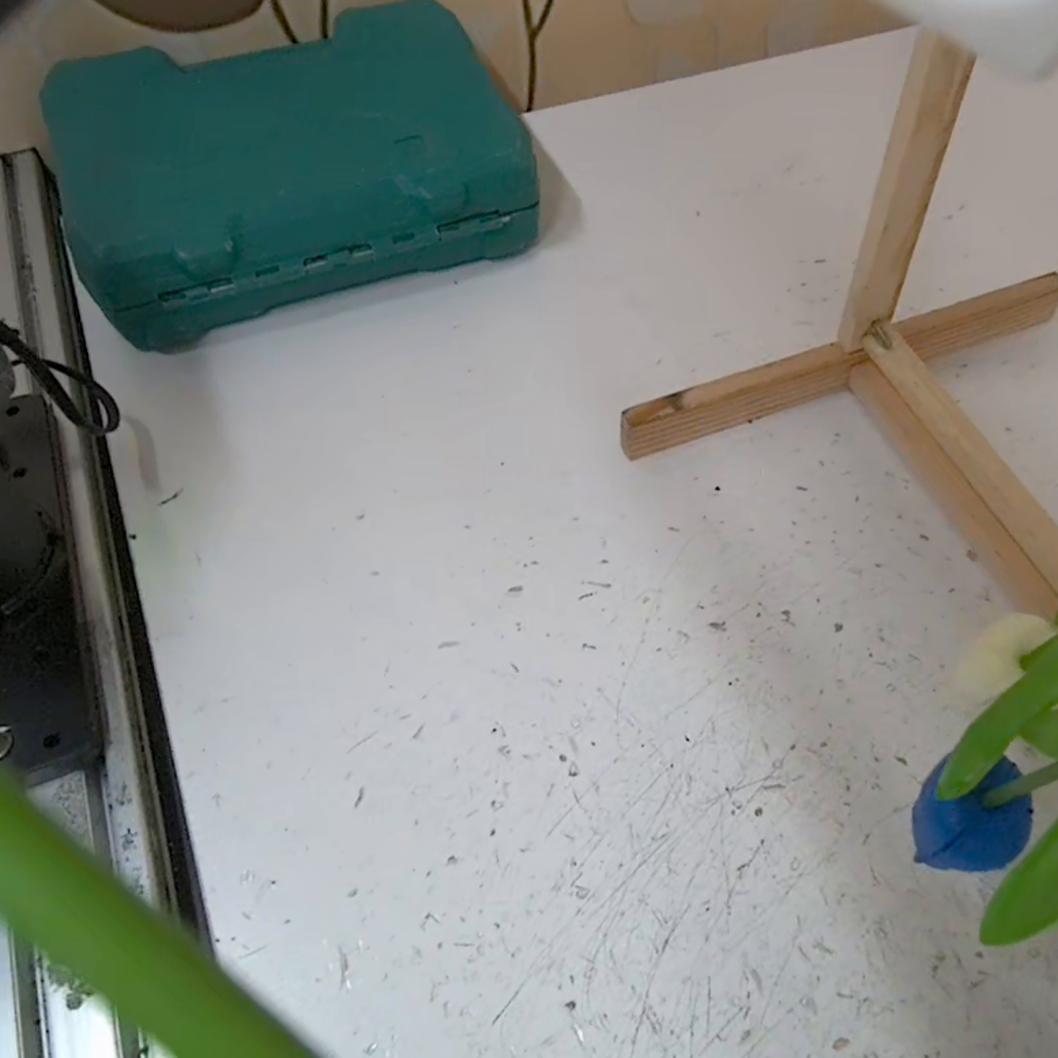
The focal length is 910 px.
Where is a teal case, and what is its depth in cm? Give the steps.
Pixel: (285, 174)
Edge pixels: (62, 215), (526, 130)
Size in pixels = sqrt((526 - 62)^2 + (215 - 130)^2) = 472 px
Real size: about 24.3 cm
Depth = focal length * real size / size in pixels = 910 * 24.3 / 472 = 46.8 cm
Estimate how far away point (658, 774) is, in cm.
37.6
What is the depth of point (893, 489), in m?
0.458
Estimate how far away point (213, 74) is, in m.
0.529
